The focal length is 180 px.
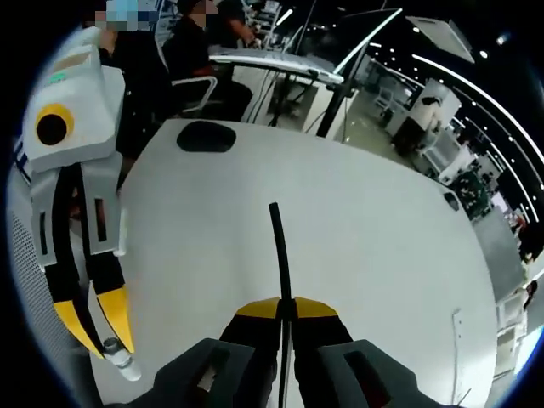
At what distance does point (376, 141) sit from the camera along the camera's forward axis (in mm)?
2622

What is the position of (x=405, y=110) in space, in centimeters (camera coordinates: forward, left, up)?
(260.2, -256.2, 208.4)

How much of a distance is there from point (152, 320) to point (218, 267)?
91 millimetres

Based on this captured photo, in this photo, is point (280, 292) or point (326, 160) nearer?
point (280, 292)

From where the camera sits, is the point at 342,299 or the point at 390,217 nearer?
the point at 342,299

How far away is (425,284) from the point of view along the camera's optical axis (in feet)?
0.720

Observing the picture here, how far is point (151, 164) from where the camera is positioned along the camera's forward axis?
216mm

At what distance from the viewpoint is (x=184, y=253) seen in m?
0.164

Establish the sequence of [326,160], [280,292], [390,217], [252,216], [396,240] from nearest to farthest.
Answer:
[280,292] → [252,216] → [396,240] → [390,217] → [326,160]

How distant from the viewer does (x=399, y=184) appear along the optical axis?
1.244 feet

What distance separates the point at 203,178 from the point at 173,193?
0.154 feet

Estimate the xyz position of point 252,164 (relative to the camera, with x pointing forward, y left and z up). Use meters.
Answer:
(0.268, 0.044, 0.072)

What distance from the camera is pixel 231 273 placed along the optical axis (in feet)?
0.549

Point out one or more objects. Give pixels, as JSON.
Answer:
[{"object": "single cable", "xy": [278, 246]}]

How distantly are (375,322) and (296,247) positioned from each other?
141mm

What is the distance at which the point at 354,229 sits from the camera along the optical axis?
0.246m

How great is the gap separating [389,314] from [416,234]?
19.5 centimetres

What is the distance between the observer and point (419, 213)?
0.335 m
